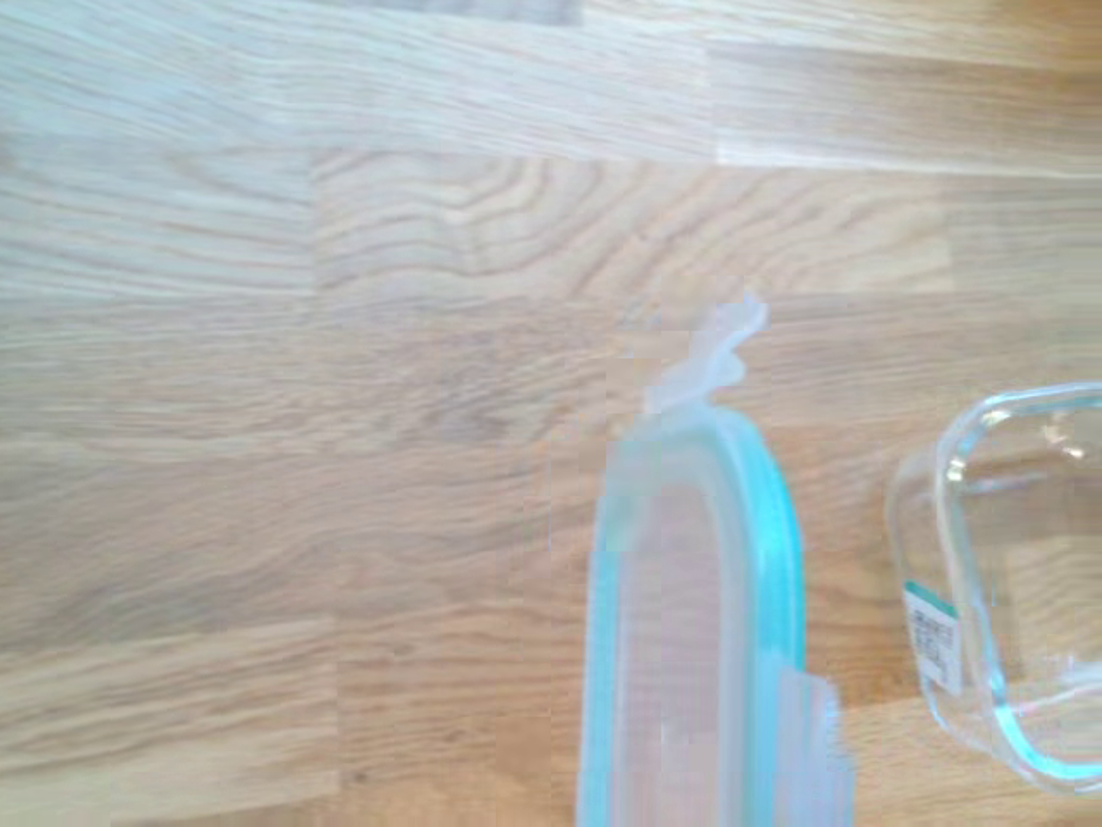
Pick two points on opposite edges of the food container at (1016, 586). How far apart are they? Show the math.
Real span ≈ 11.8 cm
Opposite edges: (994, 395), (994, 757)
Span in the image = 757 - 395 = 362 px
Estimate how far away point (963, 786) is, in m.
0.371
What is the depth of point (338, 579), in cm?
31.3
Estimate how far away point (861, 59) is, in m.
0.423
